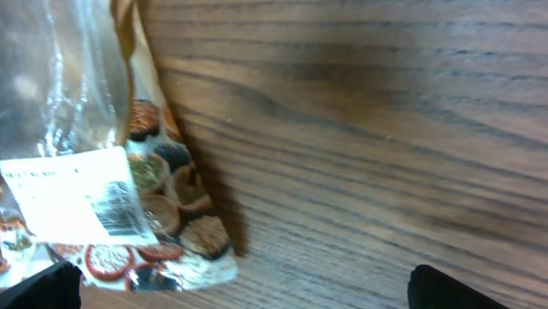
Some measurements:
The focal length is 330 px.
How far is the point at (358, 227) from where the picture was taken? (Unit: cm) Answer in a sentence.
The point at (358, 227) sits 12.3 cm from the camera.
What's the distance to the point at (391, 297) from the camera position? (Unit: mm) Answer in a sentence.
The estimated depth of the point at (391, 297) from the camera is 125 mm.
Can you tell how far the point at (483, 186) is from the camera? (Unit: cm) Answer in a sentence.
Along the camera's viewing axis, the point at (483, 186) is 10.9 cm out.
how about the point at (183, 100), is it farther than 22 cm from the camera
No
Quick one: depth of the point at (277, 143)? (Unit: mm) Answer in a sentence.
Along the camera's viewing axis, the point at (277, 143) is 125 mm out.
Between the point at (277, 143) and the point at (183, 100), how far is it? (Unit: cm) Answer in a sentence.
The distance separating the point at (183, 100) and the point at (277, 143) is roughly 4.3 cm.
